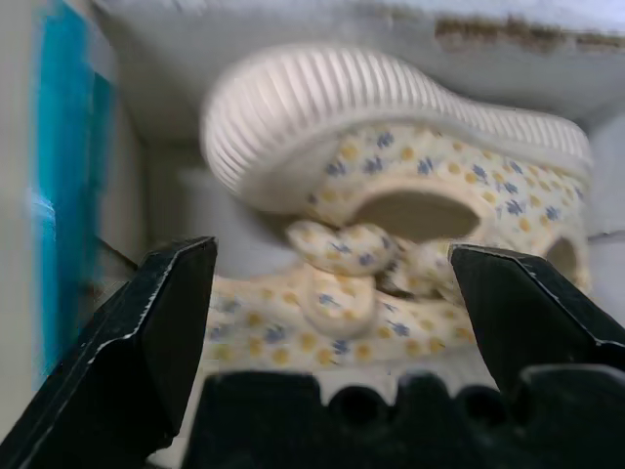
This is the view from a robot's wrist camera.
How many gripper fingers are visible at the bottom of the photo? There are two gripper fingers.
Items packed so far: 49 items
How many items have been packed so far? 49 items
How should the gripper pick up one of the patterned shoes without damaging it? Grip it gently by the sole or side and avoid pulling on the fabric bow.
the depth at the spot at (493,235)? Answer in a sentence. The spot at (493,235) sits about 128 millimetres away.
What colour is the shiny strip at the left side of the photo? Blue
